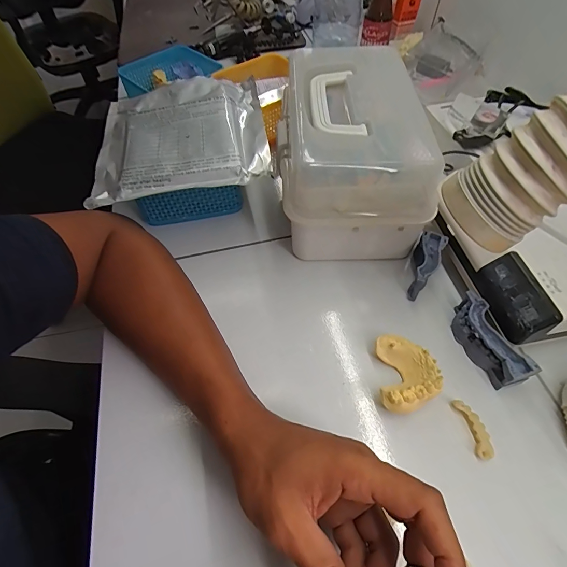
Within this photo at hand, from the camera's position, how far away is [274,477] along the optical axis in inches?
8.58

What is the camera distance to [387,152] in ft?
1.111

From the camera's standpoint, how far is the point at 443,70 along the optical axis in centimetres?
56.0

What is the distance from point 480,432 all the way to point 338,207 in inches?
9.25

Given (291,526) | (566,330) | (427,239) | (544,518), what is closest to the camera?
(291,526)

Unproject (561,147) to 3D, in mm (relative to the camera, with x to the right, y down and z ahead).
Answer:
(152, -74, 190)

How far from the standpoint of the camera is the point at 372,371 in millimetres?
339

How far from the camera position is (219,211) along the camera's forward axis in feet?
1.455

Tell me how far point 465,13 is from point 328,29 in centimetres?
25.7

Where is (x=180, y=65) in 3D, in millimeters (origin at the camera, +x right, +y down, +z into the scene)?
(-168, -355, 565)

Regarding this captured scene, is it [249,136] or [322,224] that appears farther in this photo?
[249,136]

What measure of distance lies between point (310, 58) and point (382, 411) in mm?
400

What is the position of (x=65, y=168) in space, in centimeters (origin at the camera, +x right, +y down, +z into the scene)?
(-65.2, -34.2, 103.6)

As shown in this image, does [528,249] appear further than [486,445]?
Yes

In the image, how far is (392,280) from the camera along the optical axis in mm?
389

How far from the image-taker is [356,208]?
344 mm

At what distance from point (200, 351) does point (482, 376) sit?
0.859ft

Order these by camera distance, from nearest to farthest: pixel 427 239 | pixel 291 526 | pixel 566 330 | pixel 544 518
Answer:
pixel 291 526
pixel 544 518
pixel 566 330
pixel 427 239

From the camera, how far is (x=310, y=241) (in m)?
0.378

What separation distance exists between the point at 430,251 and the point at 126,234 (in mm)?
313

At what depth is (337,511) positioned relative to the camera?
24.1 cm

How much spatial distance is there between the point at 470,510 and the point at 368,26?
0.747 meters

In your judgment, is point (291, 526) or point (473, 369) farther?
point (473, 369)
